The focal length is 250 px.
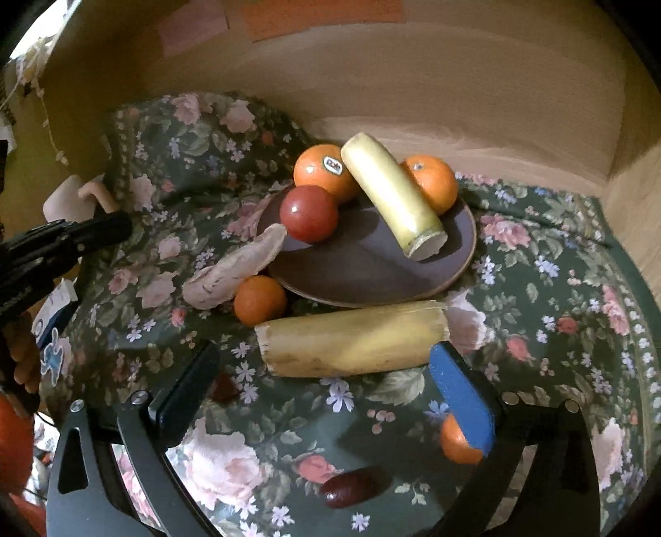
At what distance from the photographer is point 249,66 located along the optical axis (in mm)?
263

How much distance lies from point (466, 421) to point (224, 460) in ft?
0.422

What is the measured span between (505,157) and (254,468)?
0.402 m

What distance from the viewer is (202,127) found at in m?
0.241

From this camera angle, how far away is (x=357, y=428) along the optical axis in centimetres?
12.1

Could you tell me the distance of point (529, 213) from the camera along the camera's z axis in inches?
8.33

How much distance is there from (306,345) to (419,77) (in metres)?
0.307

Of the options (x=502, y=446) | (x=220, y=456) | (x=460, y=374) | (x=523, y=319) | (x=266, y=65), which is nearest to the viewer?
(x=502, y=446)

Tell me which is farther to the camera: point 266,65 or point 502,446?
point 266,65

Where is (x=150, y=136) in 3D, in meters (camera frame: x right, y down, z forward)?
(-0.226, -0.179, 0.240)

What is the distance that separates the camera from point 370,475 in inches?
4.00

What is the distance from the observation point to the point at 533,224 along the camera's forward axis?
20.8cm

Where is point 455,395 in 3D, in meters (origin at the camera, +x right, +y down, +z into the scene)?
(0.050, 0.046, 0.079)

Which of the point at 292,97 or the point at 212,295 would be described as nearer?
the point at 212,295

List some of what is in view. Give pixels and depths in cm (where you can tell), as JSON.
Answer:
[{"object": "dark date", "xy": [351, 488], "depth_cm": 9.1}, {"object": "dark plate", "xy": [364, 273], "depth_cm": 19.2}, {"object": "red tomato", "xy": [308, 213], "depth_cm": 19.2}, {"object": "floral cloth", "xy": [558, 314]}]

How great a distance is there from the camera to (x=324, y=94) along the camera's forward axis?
0.907 ft

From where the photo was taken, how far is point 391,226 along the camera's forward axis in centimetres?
18.3

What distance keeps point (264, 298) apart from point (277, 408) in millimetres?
70
